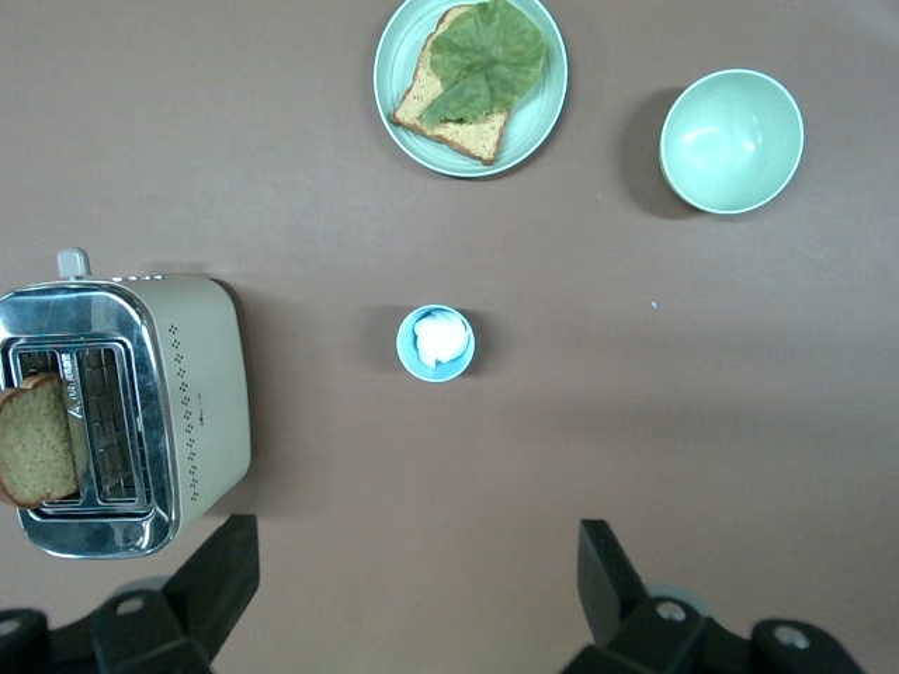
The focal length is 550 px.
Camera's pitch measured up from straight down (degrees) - 9°
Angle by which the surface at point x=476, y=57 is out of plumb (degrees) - 84°
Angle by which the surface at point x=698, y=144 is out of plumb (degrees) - 81°
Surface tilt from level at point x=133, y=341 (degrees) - 9°
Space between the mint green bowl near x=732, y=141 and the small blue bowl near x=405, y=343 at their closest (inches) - 10in
